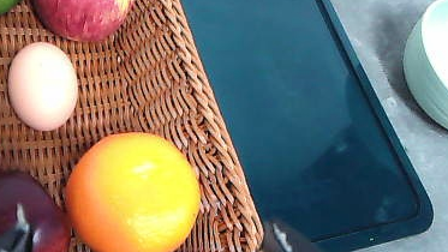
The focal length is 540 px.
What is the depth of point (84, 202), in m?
0.297
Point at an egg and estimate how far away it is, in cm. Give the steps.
Location: (43, 75)
Edges: (43, 42), (43, 130)
Size in the image = 130 - 42 = 88 px
Actual size ≈ 5.7 cm
Distance = focal length · actual size / size in the image = 540 · 5.7 / 88 = 35.0 cm
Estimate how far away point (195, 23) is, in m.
0.458
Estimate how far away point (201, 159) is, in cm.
34.3
